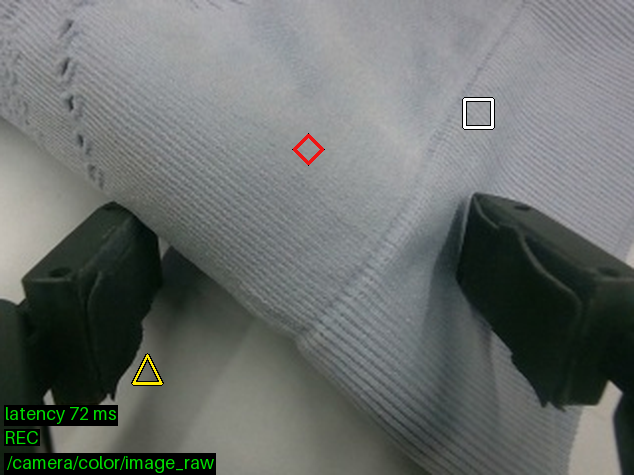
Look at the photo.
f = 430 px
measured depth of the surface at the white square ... 11cm
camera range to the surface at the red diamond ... 8cm
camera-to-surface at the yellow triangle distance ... 9cm
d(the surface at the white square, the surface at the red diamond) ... 5cm
